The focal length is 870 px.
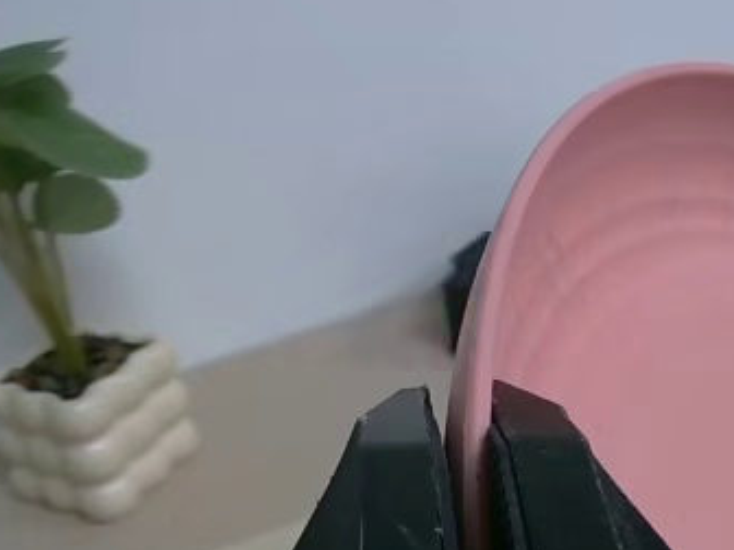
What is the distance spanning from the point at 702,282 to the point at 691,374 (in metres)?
0.02

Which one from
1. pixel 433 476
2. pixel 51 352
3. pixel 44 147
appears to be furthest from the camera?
pixel 51 352

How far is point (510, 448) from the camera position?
0.251 ft

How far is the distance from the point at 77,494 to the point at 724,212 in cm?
40.4

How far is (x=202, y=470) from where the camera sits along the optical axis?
51.2 cm

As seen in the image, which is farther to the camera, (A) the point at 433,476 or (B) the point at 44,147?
(B) the point at 44,147

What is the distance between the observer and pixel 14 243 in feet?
1.52

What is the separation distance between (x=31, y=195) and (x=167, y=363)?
118 mm

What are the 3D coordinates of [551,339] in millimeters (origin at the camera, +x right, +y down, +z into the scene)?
(29, 10, 135)

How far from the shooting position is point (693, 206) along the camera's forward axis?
167mm

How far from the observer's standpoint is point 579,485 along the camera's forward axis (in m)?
0.07

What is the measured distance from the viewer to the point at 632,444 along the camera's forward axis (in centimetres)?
13.5

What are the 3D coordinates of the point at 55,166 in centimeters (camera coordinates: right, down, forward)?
(-16.0, -5.5, 45.0)

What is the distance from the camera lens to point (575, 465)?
73mm

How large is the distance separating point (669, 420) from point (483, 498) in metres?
0.08

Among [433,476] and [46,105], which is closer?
[433,476]

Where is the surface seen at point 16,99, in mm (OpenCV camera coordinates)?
(-177, -89, 445)

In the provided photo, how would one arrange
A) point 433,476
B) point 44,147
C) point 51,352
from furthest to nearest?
1. point 51,352
2. point 44,147
3. point 433,476

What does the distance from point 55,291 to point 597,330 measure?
1.296ft

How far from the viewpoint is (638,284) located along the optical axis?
15.4cm

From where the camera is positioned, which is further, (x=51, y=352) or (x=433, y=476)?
(x=51, y=352)

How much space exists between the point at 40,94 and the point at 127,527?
0.24 metres

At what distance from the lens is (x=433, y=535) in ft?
0.22
